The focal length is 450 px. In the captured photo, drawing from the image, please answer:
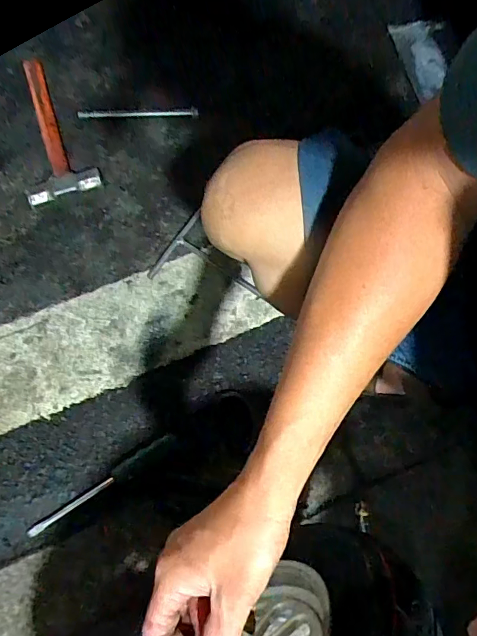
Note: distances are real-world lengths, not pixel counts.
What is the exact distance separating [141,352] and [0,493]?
26.0 centimetres

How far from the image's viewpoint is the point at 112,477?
60.9 cm

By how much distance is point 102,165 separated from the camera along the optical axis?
0.763 metres

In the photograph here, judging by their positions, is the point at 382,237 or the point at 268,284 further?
the point at 268,284

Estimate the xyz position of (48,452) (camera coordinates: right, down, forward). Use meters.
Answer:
(-0.261, 0.185, 0.620)

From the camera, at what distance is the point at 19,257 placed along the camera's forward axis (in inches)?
27.92

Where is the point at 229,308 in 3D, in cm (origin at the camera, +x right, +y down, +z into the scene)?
(-1.4, -1.4, 69.0)

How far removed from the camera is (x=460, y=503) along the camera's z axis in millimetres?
599

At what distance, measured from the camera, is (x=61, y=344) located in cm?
66.1

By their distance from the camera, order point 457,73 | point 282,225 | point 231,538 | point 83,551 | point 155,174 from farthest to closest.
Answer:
point 155,174
point 83,551
point 282,225
point 231,538
point 457,73

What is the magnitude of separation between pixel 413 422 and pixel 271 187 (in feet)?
1.446

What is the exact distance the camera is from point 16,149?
767 mm

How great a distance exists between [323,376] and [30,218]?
615mm

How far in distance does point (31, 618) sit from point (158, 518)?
186mm

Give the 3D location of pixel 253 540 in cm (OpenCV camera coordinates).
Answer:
(0.9, 14.2, 28.6)

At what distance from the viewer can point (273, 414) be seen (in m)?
0.305

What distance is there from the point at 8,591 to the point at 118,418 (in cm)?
24.6

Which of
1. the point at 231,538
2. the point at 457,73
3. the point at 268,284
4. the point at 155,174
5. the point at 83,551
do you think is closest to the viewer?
the point at 457,73

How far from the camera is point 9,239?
0.719 m

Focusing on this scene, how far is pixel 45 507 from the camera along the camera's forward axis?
1.966ft

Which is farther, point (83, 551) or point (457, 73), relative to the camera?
point (83, 551)

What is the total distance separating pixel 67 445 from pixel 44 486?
5.9cm

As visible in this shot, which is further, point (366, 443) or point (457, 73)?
point (366, 443)
